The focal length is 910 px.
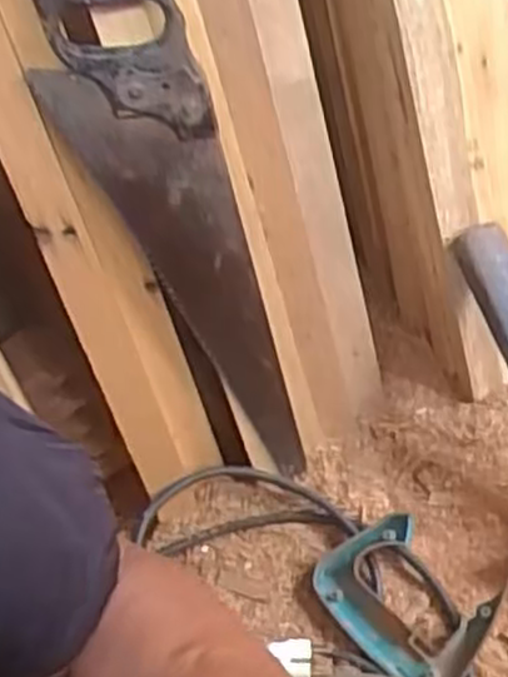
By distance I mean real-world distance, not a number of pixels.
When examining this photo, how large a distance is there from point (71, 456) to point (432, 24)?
0.494 meters

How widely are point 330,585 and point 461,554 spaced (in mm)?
127

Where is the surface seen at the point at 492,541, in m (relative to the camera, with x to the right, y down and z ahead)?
(0.221, 0.188, 0.822)

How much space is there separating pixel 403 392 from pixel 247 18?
406 mm

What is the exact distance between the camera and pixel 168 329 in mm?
778

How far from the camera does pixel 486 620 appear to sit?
2.467 feet

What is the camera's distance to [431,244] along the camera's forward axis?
0.834m

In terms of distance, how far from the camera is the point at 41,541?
1.256 ft

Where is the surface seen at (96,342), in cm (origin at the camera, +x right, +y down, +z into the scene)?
(-12.6, 0.4, 75.4)

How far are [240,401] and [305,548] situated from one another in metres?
0.153

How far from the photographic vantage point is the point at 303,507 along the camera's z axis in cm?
85.1

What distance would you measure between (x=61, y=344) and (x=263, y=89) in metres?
0.375

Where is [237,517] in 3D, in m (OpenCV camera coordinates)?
(-0.016, 0.170, 0.862)

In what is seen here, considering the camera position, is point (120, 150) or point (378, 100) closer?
point (120, 150)

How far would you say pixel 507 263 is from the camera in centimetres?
79.4

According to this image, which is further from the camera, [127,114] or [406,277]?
[406,277]

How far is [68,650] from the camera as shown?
402 millimetres

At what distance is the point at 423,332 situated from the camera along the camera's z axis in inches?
37.18

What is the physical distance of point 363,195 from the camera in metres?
0.956

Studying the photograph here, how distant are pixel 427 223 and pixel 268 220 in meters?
0.170

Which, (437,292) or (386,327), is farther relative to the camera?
(386,327)

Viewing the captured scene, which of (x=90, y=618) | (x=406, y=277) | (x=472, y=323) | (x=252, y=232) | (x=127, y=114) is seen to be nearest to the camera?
(x=90, y=618)

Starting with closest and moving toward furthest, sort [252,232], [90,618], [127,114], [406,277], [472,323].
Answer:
1. [90,618]
2. [127,114]
3. [252,232]
4. [472,323]
5. [406,277]
